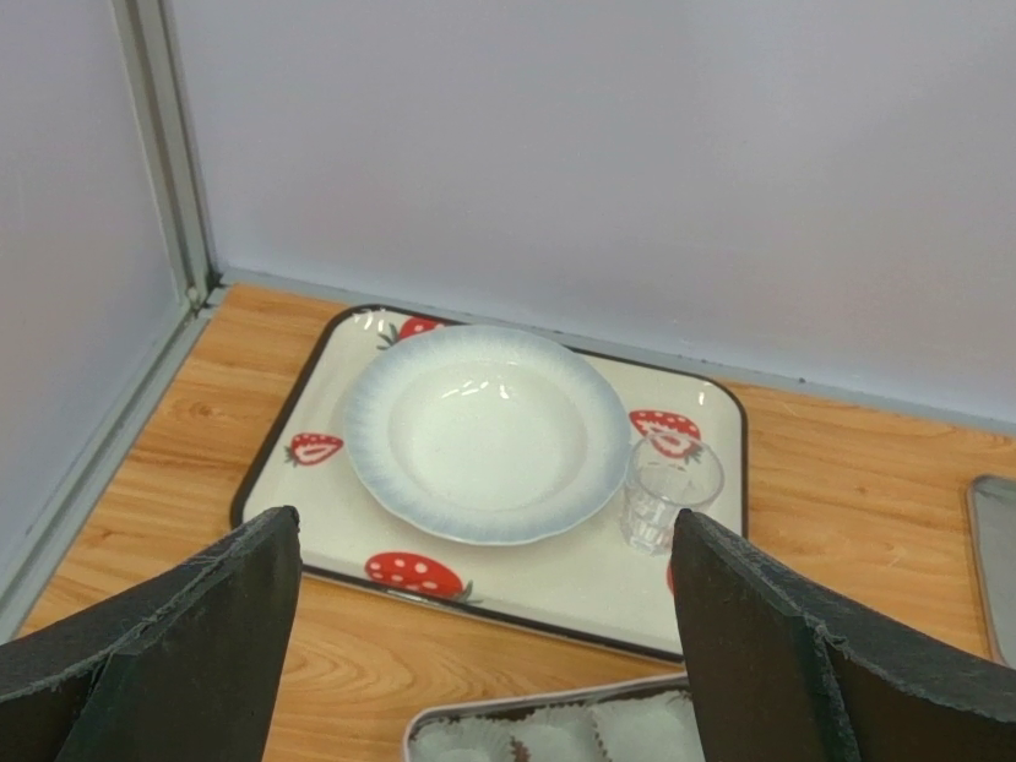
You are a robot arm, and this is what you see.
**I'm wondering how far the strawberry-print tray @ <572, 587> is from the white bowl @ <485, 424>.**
14.5 cm

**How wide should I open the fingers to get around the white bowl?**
20.8 cm

